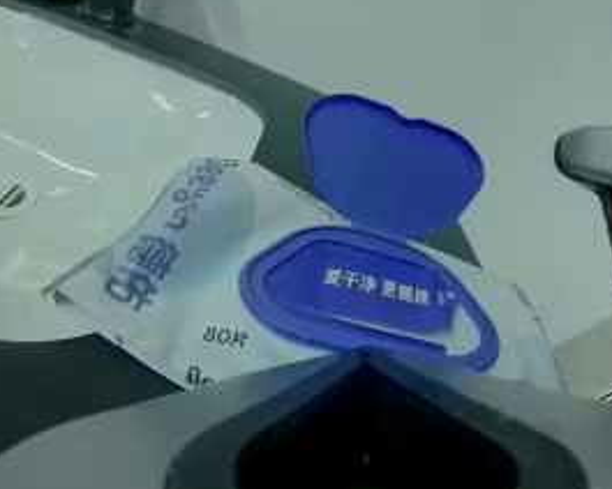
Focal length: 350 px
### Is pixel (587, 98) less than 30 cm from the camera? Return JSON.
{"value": false}

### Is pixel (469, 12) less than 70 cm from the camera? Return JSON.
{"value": true}

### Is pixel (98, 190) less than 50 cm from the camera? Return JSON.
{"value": true}

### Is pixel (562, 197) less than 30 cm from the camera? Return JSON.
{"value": false}

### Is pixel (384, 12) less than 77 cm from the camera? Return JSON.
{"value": true}

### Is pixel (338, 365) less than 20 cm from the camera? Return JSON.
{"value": true}

